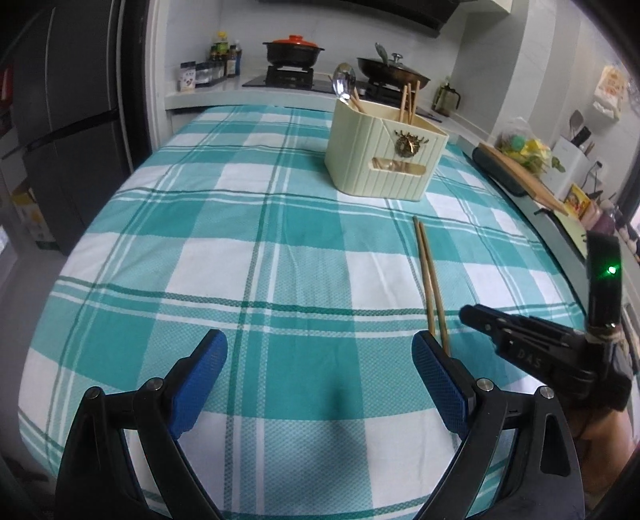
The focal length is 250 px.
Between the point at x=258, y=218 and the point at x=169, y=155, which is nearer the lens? point at x=258, y=218
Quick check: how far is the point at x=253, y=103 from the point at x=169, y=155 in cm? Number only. 38.9
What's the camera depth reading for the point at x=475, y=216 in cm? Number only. 39.1
